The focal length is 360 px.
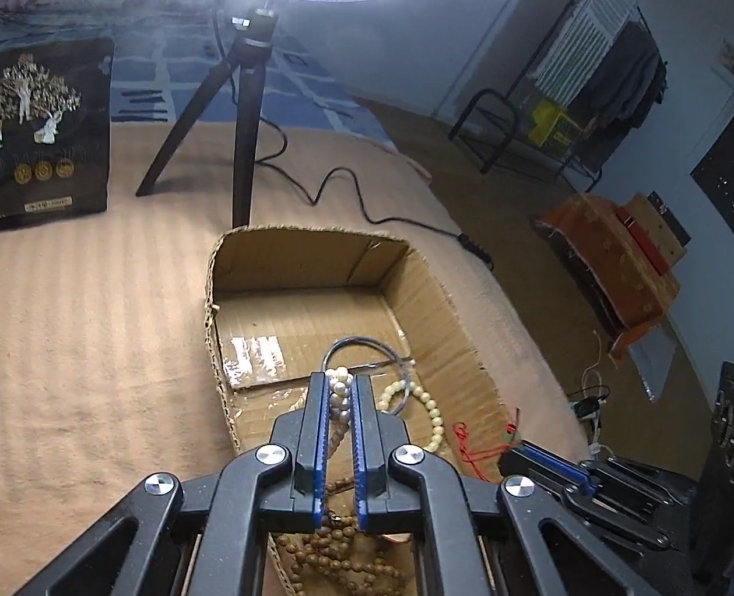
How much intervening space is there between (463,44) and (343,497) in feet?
6.922

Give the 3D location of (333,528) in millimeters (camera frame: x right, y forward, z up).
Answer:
(-16, 174, -132)

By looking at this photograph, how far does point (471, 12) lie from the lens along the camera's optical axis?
1.387 meters

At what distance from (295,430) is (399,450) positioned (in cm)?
2.8

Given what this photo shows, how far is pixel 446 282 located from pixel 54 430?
388 millimetres

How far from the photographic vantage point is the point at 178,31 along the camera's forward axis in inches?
24.27

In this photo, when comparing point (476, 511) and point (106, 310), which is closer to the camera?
point (476, 511)

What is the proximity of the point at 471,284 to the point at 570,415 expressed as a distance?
0.680 feet

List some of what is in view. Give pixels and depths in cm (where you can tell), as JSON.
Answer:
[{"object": "cardboard box", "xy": [446, 307], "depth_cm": 27.5}, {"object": "pearl necklace", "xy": [338, 391]}, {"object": "black tripod", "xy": [242, 118], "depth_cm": 24.2}, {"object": "black snack bag", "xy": [3, 140]}]

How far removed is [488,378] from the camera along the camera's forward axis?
24.6cm

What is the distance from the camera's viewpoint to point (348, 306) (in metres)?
0.302

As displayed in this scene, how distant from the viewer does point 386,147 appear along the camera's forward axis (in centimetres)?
56.7

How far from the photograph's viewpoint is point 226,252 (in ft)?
0.731

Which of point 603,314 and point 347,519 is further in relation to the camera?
point 603,314

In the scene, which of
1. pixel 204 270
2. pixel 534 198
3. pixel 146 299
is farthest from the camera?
pixel 534 198

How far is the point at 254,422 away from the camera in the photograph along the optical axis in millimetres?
208

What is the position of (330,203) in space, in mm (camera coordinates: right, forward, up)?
(-40, 395, 107)

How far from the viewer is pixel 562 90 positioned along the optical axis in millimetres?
1541
